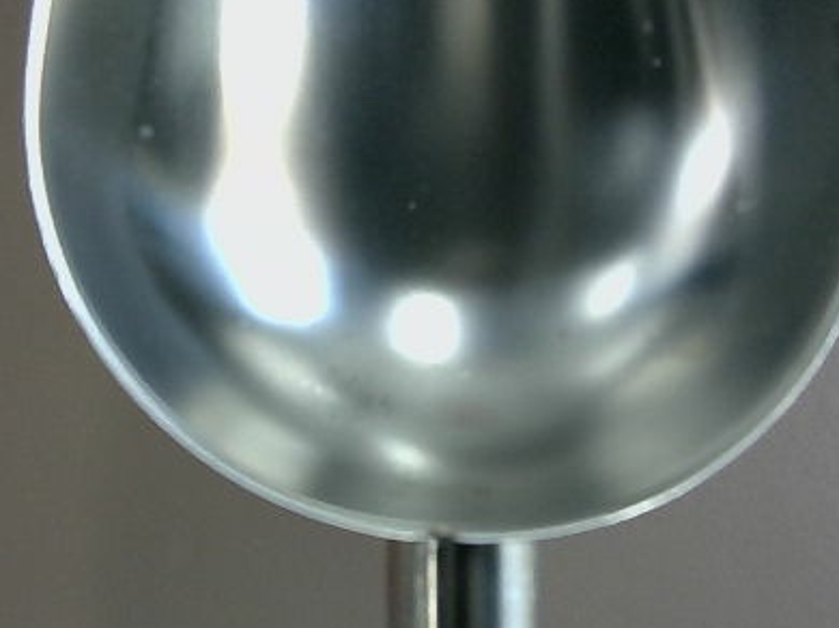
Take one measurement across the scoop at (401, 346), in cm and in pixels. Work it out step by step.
True span ~ 12.1 cm
Edge pixels: (95, 346), (827, 346)
Apparent span = 827 - 95 = 732 px
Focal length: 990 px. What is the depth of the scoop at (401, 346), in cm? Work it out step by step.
Distance from the camera = focal length * true span / apparent span = 990 * 12.1 / 732 = 16.4 cm
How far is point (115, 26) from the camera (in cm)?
14.9
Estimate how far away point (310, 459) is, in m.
0.143
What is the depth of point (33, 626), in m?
0.291
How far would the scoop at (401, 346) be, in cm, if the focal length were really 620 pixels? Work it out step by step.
Distance from the camera = focal length * true span / apparent span = 620 * 12.1 / 732 = 10.2 cm
